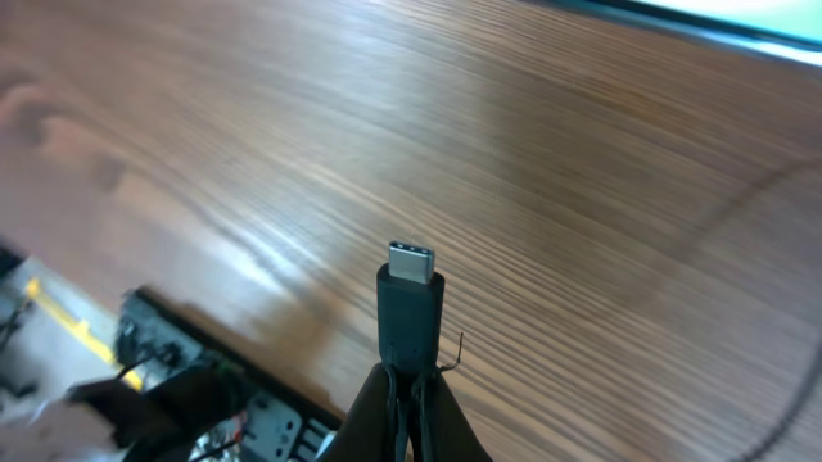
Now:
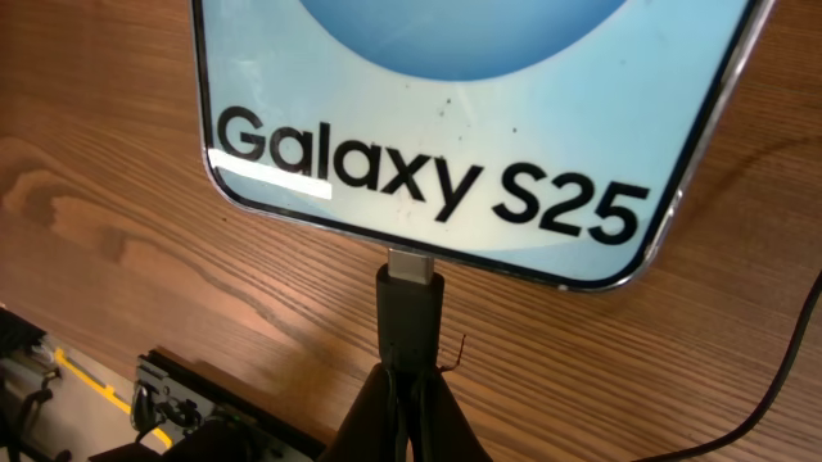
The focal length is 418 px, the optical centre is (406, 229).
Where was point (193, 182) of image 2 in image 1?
[197, 118]
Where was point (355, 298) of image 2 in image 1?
[359, 257]
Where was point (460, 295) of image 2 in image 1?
[469, 265]
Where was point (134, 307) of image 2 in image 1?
[123, 242]
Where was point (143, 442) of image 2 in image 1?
[123, 379]
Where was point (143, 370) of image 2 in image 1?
[128, 307]
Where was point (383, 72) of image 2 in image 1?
moved
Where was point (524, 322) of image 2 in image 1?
[532, 300]
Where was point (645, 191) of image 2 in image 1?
moved
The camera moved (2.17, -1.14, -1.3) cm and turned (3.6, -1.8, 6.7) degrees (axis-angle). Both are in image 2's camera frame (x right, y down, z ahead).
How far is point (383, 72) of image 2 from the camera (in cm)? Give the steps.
Match in image 1: it moved, so can't triangulate
Depth ~ 5.8 cm
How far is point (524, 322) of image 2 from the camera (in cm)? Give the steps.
Match in image 1: (532, 300)
Lens distortion: small
With the camera's turn undone = (532, 300) rotated by (-3.6, 1.8, -6.7) degrees = (557, 312)
Shift in x = 557 - 524 = 33 px
Pixels from centre = 557 - 406 = 151 px
Depth = (focal length * move right - pixels from centre * move ahead) / shift = (418 * 2.17 - 151 * (-1.3)) / 33 = (907.06 - (-196.3)) / 33 = 1103.36 / 33 = 33.4 cm
